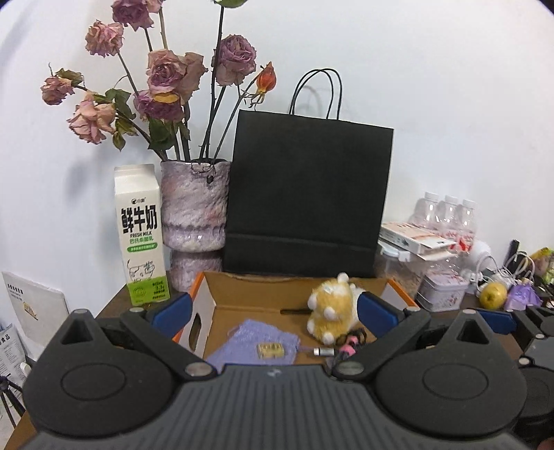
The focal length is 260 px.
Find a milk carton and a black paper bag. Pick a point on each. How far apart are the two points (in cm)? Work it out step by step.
Milk carton: pixel (140, 234), depth: about 36.6 cm
Black paper bag: pixel (307, 193), depth: about 40.0 cm
Difference across the image: about 26.9 cm
Depth difference = 40.0 - 36.6 = 3.4 cm
Distance = sqrt(difference across the image^2 + depth difference^2) = sqrt(26.9^2 + 3.4^2) = 27.1 cm
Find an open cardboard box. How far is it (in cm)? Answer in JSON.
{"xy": [263, 288], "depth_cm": 41.3}
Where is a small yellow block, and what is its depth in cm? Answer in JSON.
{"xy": [269, 350], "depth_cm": 30.8}
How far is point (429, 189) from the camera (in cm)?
50.5
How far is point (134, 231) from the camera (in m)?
0.36
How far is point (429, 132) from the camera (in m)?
0.47
